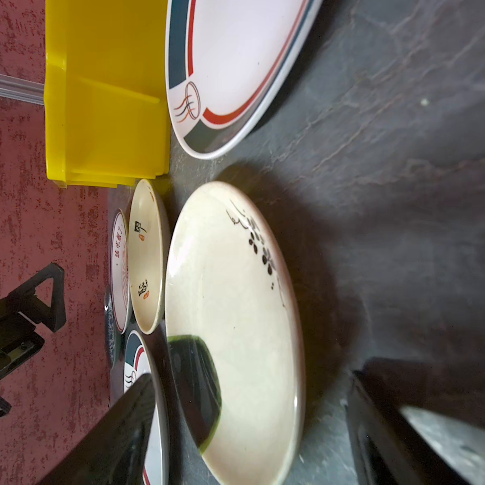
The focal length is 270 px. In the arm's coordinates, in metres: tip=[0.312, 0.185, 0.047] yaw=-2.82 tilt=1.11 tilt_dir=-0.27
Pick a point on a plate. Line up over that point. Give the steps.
Plate: pixel (231, 307)
Spot straight below the gripper: (315, 369)
Error right in the image ~ -0.065 m
Error up in the image ~ 0.014 m
Image right, in the arm's axes = (cos(yaw), sin(yaw)) = (cos(-2.82), sin(-2.82)) = (-0.949, -0.316)
Image up, in the arm's axes = (-sin(yaw), cos(yaw)) = (0.316, -0.949)
Move = error right * image right + error up * image up = -0.065 * (-0.949, -0.316) + 0.014 * (0.316, -0.949) = (0.066, 0.007) m
Target = tip + move = (0.312, 0.185) + (0.066, 0.007) = (0.378, 0.192) m
Distance to move = sqrt(0.066**2 + 0.007**2) = 0.066 m
Lined up to begin with (within 0.02 m)? 0.066 >= 0.02, so no
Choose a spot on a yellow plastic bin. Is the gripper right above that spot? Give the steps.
Yellow plastic bin: pixel (107, 122)
Spot straight below the gripper: (315, 369)
Error right in the image ~ -0.172 m
Error up in the image ~ 0.149 m
Image right, in the arm's axes = (cos(yaw), sin(yaw)) = (cos(-2.82), sin(-2.82)) = (-0.949, -0.316)
Image up, in the arm's axes = (-sin(yaw), cos(yaw)) = (0.316, -0.949)
Move = error right * image right + error up * image up = -0.172 * (-0.949, -0.316) + 0.149 * (0.316, -0.949) = (0.210, -0.087) m
Target = tip + move = (0.312, 0.185) + (0.210, -0.087) = (0.522, 0.098) m
Distance to move = sqrt(0.210**2 + (-0.087)**2) = 0.227 m
Lined up (within 0.02 m)? 0.227 >= 0.02, so no
